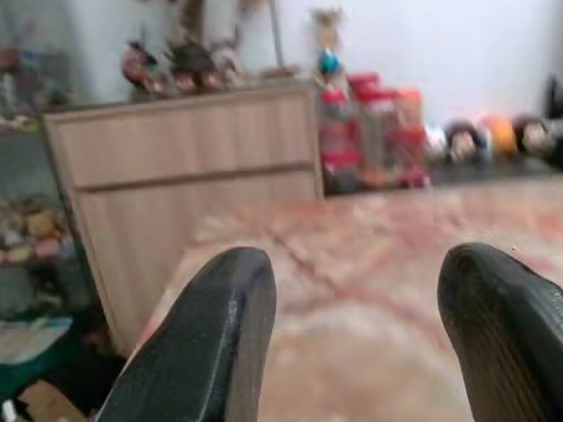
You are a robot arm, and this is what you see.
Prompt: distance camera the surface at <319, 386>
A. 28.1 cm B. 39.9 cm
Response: B.

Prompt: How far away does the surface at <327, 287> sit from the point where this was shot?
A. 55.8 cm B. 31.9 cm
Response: A.

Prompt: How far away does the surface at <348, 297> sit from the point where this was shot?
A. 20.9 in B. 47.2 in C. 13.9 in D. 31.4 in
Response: A.

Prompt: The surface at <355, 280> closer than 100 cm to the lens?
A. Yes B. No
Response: A.

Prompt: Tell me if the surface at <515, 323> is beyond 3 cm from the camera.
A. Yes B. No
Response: A.

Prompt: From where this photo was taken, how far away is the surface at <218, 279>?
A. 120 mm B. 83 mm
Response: B.

